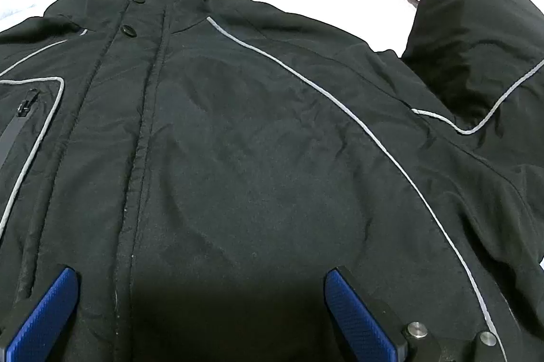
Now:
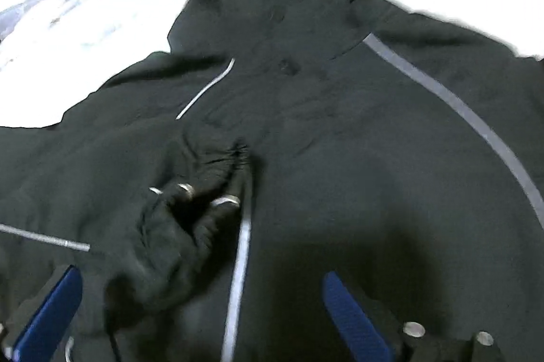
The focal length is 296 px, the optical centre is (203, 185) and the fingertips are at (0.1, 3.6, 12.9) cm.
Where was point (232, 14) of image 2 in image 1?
out of view
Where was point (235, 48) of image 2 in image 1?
[93, 19]
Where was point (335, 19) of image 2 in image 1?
[187, 6]
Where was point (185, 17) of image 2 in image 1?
out of view
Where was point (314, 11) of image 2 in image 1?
[172, 0]
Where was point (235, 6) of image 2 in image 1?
out of view
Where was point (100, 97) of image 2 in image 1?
out of view
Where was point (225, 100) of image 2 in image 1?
[67, 51]
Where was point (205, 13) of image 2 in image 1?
out of view
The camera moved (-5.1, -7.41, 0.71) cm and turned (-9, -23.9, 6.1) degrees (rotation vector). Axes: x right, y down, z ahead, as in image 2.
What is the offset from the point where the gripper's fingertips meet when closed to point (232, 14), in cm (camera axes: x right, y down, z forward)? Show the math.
In image 1: out of view, so can't triangulate
Estimated depth ≈ 24.4 cm
Right of the camera ≈ 2.8 cm
Down from the camera ≈ -16.2 cm
Offset = (right, down, depth) - fingertips = (2.8, -16.2, 24.4) - (0.1, 3.6, 12.9) = (2.7, -19.8, 11.5) cm
Is that point where the fingertips would close? no
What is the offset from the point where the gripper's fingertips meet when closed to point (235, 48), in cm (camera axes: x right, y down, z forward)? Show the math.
In image 1: (93, 19)
Lens distortion: too large to triangulate
Estimated depth ≈ 23.1 cm
Right of the camera ≈ 2.7 cm
Down from the camera ≈ -11.7 cm
Offset = (right, down, depth) - fingertips = (2.7, -11.7, 23.1) - (0.1, 3.6, 12.9) = (2.6, -15.3, 10.2) cm
Is that point where the fingertips would close? no
